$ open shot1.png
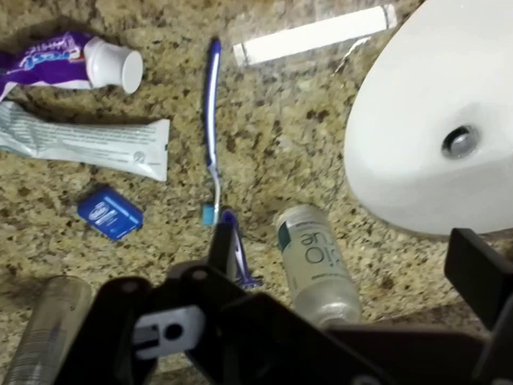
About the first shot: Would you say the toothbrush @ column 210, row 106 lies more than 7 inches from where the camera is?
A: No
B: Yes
B
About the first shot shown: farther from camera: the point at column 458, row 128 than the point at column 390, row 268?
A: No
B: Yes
A
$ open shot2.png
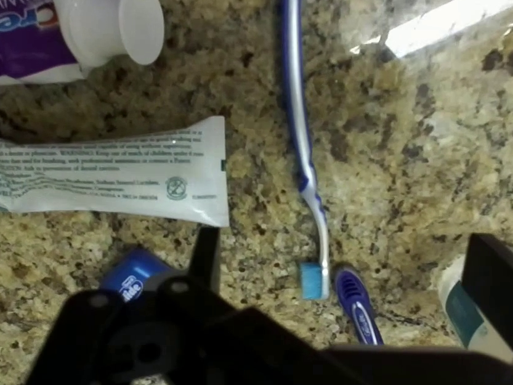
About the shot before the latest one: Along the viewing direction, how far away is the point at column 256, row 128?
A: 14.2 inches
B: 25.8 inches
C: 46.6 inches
A
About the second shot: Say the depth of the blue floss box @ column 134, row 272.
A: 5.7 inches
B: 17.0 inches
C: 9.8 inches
C
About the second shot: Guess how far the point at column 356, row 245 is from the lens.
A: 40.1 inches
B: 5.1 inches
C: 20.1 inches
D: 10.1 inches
D
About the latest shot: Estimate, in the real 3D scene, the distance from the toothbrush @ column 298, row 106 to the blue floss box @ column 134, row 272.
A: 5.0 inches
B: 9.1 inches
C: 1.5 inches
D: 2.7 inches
A
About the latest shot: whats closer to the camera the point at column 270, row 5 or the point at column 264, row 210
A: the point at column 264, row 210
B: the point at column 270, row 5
B
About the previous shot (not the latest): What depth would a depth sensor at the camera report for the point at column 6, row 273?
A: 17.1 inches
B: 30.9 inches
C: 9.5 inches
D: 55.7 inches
A
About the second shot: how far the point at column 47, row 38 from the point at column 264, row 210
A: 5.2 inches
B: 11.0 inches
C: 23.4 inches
A
